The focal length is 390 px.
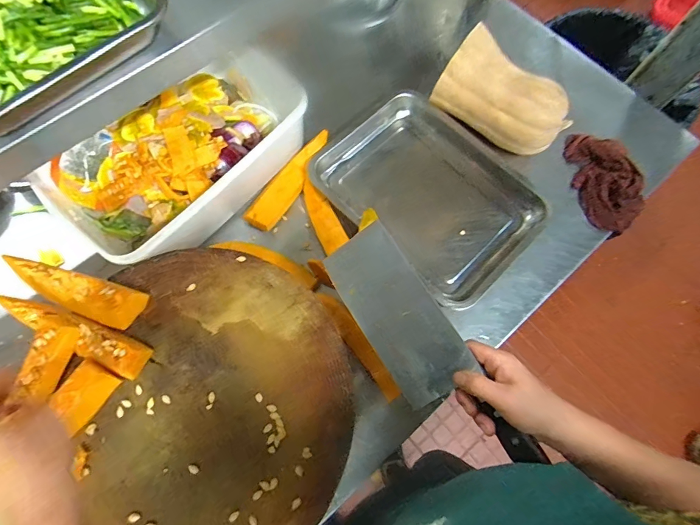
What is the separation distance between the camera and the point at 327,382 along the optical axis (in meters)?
0.48

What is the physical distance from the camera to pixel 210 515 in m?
0.44

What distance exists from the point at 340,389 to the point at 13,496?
308 millimetres

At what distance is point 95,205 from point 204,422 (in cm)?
40.6

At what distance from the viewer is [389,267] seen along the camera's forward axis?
45.4 cm

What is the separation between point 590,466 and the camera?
1.238 feet

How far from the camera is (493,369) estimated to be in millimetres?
409

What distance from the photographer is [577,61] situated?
829 millimetres

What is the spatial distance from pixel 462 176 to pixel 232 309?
0.47 m

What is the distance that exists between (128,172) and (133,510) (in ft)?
1.47

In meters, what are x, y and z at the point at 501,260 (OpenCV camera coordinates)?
(0.241, -0.002, 0.615)

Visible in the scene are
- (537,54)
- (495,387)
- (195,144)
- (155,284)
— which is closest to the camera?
(495,387)

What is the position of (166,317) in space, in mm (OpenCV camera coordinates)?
(-240, 72, 506)

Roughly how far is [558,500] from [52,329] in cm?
52.9

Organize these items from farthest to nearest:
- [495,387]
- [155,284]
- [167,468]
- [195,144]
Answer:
[195,144] → [155,284] → [167,468] → [495,387]

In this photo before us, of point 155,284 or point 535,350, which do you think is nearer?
point 155,284

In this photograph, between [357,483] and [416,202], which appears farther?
[416,202]

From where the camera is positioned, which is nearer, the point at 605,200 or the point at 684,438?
the point at 605,200

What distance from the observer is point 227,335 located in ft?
1.63

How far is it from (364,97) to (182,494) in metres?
0.78

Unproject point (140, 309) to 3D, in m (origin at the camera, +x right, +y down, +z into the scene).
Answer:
(-0.264, 0.059, 0.490)

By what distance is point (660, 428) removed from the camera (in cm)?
146.3

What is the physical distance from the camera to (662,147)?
80.2 cm
